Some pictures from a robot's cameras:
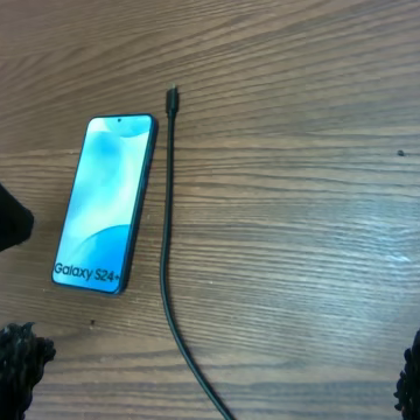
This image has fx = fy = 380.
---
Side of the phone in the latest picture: left.
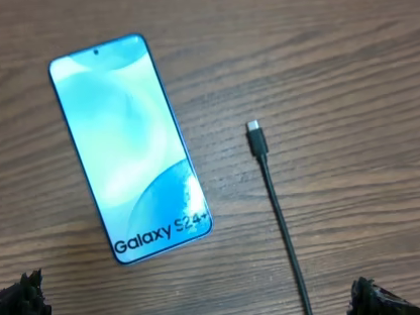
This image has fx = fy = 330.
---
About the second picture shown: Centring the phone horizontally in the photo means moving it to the right.
